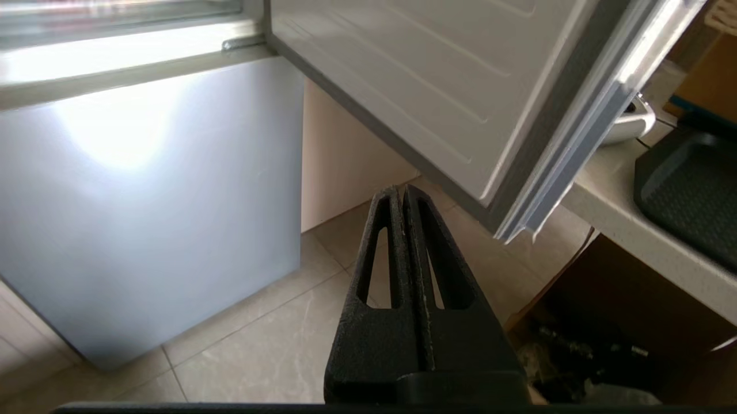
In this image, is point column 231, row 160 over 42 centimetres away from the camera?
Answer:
Yes
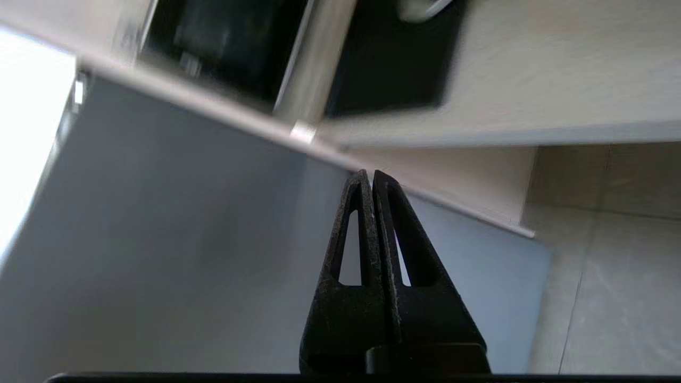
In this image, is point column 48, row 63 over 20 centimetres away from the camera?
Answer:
Yes
